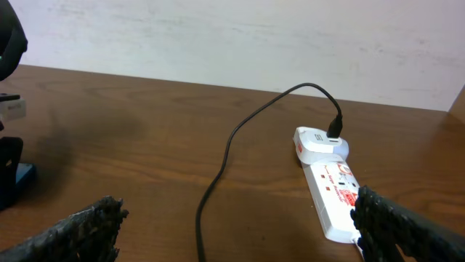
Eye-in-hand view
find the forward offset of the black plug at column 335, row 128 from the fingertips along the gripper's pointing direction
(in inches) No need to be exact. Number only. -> 11
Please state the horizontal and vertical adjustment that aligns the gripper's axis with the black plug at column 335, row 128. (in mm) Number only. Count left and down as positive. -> (-164, 81)
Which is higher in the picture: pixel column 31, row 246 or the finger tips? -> the finger tips
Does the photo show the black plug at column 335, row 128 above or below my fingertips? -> above
